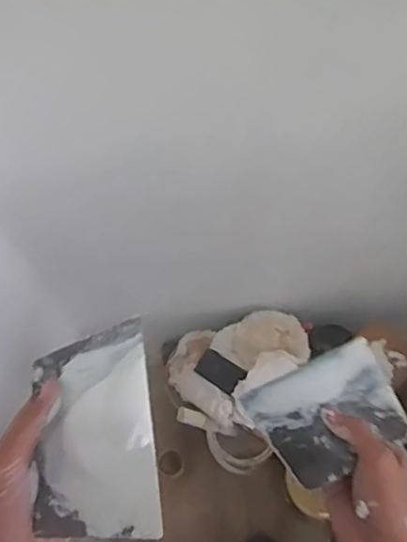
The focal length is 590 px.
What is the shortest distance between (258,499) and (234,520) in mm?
117

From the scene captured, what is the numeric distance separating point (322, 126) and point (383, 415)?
0.592m

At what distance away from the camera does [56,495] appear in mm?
404

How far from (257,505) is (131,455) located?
1333 millimetres

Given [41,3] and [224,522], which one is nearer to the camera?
[41,3]

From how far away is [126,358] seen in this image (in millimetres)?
418

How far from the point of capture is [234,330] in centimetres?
149.9

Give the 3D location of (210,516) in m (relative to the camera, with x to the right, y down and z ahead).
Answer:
(0.018, 0.615, 1.524)

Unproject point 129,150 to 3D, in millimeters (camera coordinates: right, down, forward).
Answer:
(-102, -168, 818)

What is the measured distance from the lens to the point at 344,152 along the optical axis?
1.058 metres

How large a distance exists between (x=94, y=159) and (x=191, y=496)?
1068 mm

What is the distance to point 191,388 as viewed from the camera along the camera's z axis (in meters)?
1.394

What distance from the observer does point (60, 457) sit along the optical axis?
0.413 metres

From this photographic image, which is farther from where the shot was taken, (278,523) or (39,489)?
(278,523)

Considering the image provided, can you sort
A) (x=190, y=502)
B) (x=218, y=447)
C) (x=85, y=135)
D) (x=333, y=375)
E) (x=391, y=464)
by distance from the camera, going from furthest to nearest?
1. (x=190, y=502)
2. (x=218, y=447)
3. (x=85, y=135)
4. (x=333, y=375)
5. (x=391, y=464)

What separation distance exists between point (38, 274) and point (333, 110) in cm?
53.5

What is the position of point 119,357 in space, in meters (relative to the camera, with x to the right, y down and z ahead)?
(-0.059, 0.060, 0.422)

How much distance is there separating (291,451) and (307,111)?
0.610m

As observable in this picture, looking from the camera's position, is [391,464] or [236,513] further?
[236,513]

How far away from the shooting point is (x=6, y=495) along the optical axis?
39.0cm

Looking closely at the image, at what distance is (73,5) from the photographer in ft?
1.946

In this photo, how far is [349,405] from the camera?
0.520m

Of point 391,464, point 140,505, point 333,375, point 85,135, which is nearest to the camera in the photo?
point 140,505
